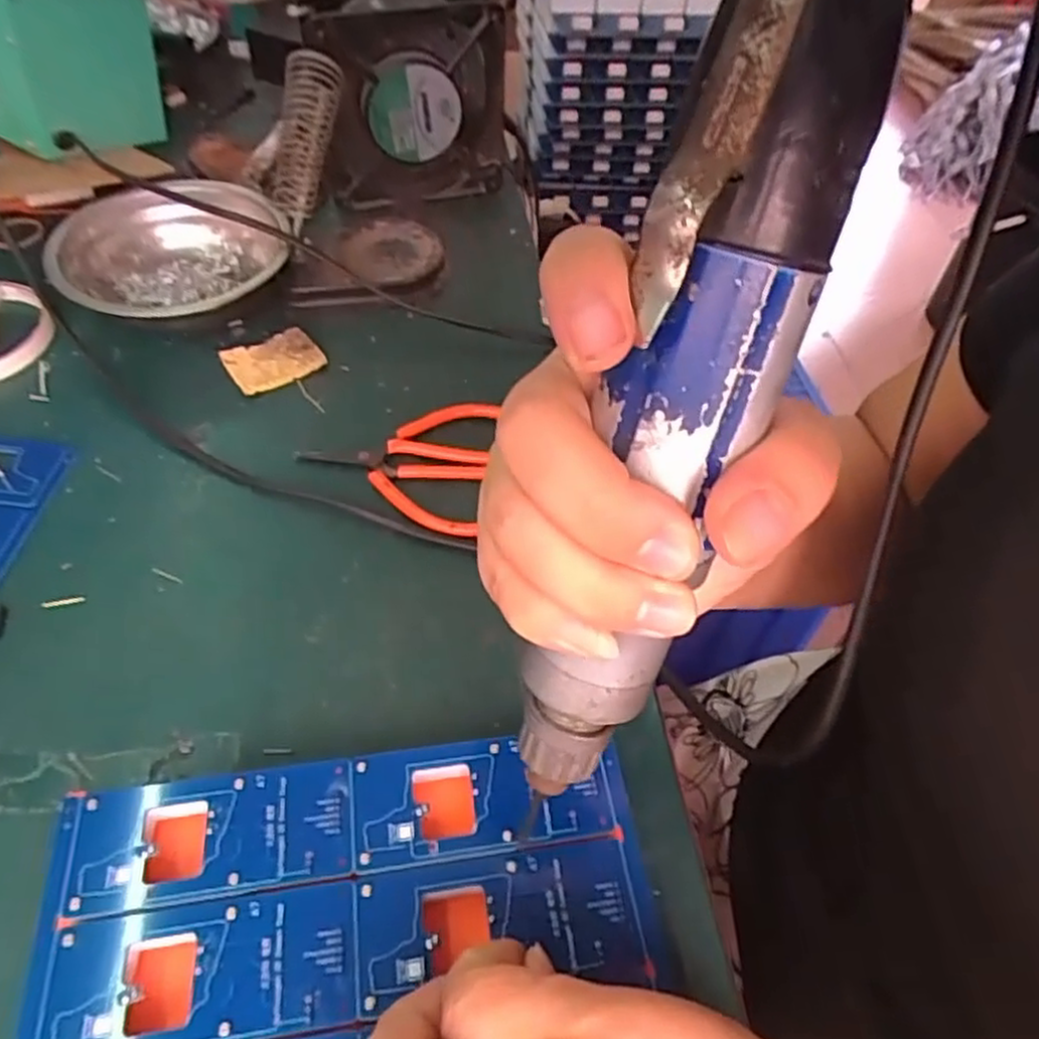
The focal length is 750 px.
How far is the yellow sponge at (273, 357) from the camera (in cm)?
41.4
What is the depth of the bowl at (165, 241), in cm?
43.0
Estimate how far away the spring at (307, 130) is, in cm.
47.0
